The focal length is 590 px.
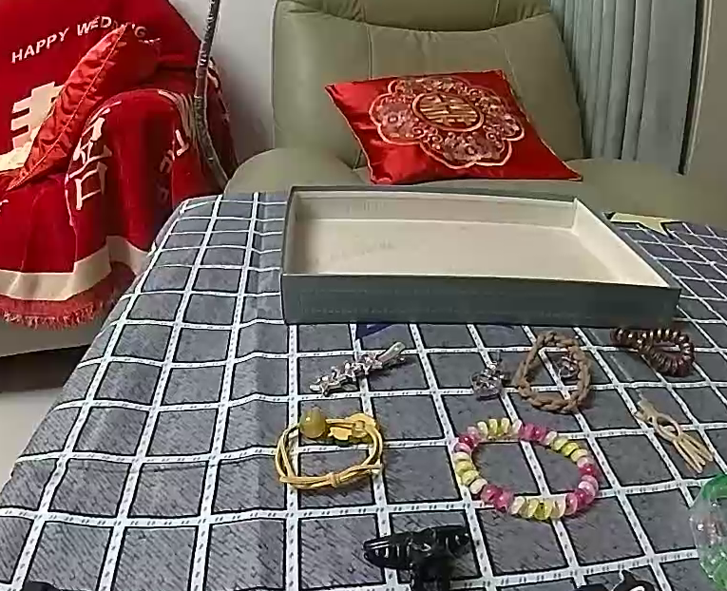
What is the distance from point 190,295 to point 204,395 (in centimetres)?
11.7

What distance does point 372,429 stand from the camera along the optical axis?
0.280 m

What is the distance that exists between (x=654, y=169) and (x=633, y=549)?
3.699 feet

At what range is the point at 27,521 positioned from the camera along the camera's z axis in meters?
0.218

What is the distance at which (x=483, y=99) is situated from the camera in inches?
46.84

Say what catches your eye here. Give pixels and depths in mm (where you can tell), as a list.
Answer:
- brown braided bracelet (556, 377)
- silver clip (359, 370): 335 mm
- yellow cord bracelet (331, 450)
- empty grey tray (478, 308): 385 mm

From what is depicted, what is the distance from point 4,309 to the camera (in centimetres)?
97.6

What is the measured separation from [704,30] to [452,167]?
810 millimetres

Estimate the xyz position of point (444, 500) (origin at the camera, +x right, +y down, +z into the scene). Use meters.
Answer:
(0.037, 0.089, 0.247)

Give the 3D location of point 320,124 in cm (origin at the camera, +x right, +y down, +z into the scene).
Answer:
(-9.0, -39.3, 130.2)

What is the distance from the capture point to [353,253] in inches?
19.00

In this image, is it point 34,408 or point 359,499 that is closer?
point 359,499

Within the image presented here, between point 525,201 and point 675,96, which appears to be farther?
point 675,96

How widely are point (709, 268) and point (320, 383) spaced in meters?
0.446

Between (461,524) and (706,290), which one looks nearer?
(461,524)

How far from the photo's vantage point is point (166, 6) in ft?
4.895

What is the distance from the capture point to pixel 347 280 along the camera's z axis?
368 millimetres

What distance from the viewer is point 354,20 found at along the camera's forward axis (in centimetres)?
133.9
